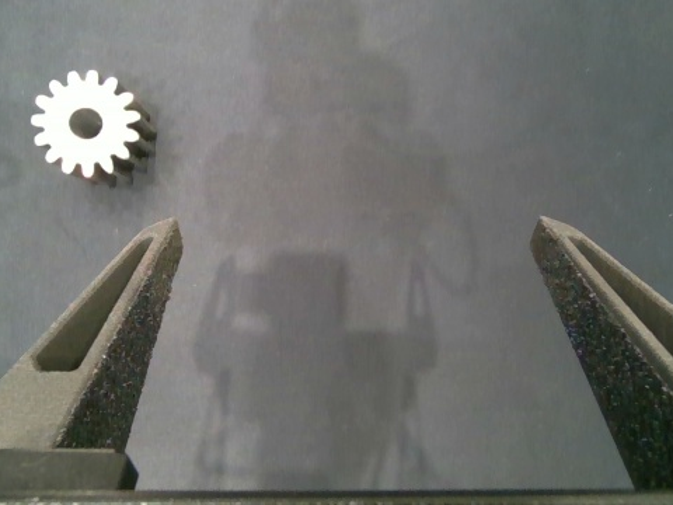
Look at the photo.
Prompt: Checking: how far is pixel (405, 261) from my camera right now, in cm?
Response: 26.0 cm or so.

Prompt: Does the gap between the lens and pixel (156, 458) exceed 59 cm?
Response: No.

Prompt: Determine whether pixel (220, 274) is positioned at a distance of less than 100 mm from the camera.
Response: No.

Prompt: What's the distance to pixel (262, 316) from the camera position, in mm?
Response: Somewhere near 249 mm.

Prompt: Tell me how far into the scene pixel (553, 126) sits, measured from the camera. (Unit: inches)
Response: It's 10.8 in away.

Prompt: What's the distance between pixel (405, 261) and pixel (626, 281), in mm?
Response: Just about 163 mm.

